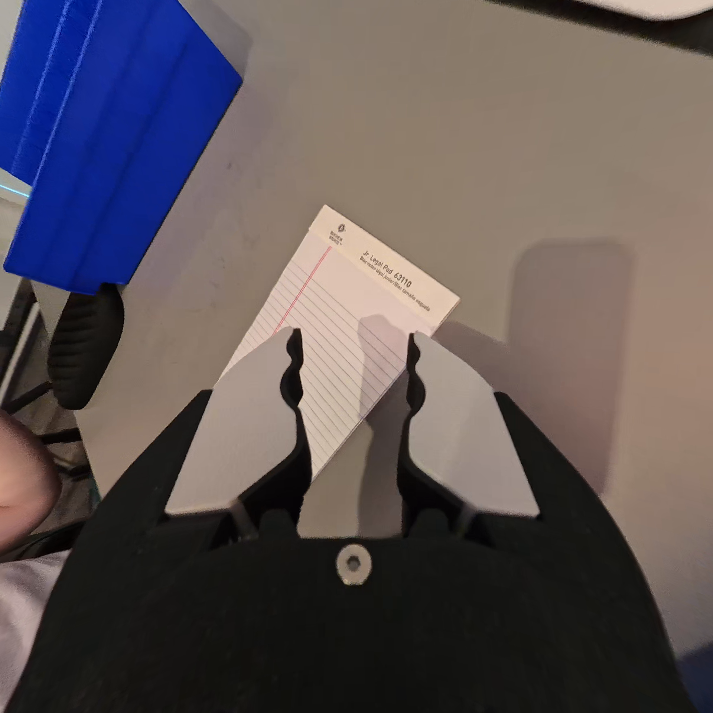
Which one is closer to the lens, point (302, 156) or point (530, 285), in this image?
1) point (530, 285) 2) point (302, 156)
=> 1
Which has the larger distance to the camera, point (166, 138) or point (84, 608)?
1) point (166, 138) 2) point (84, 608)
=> 1
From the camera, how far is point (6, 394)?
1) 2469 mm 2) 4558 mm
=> 1
